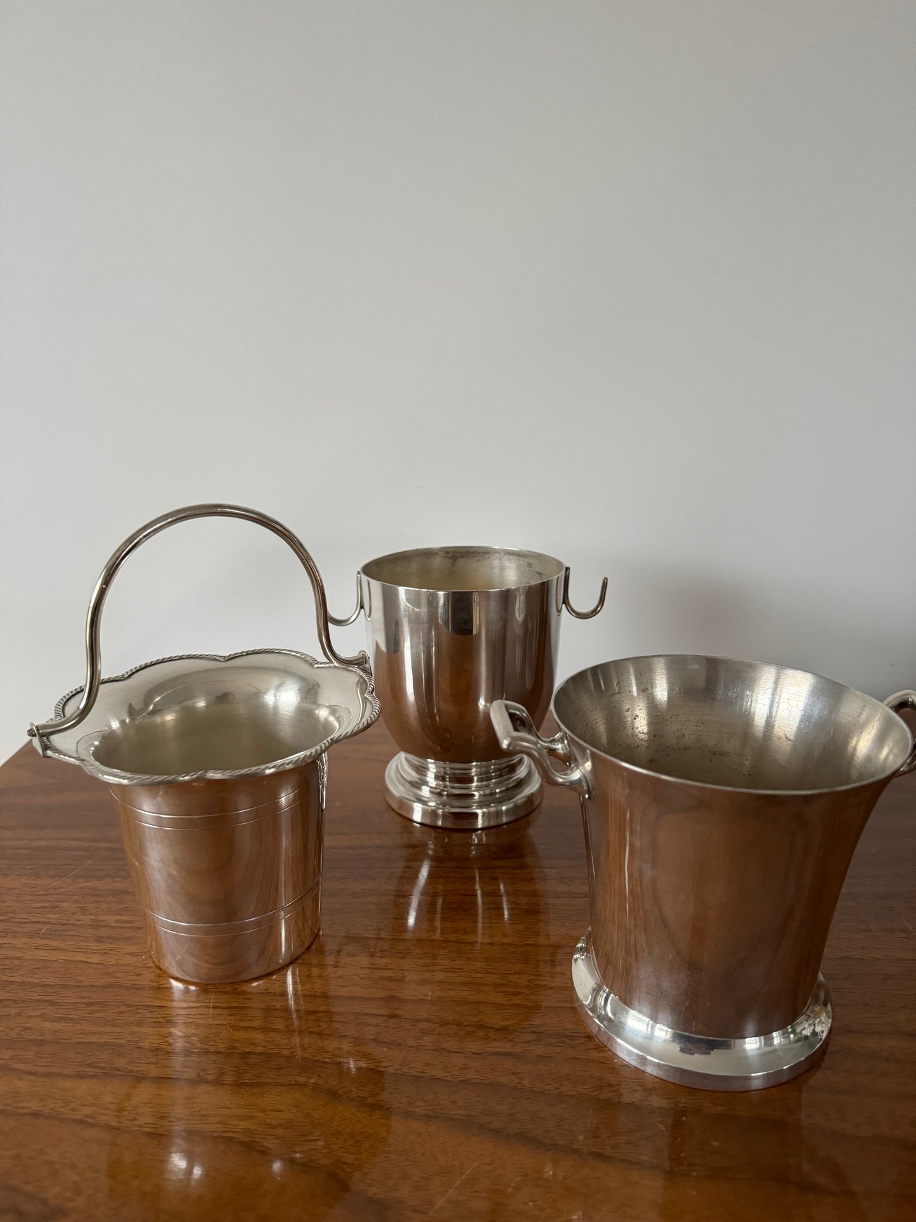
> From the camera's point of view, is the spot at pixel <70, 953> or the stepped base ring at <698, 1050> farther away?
The spot at pixel <70, 953>.
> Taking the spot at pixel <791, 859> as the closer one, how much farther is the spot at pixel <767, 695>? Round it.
0.13 m.
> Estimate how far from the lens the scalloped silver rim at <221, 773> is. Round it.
0.54 m.
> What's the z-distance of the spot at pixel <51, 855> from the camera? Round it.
0.72 m.
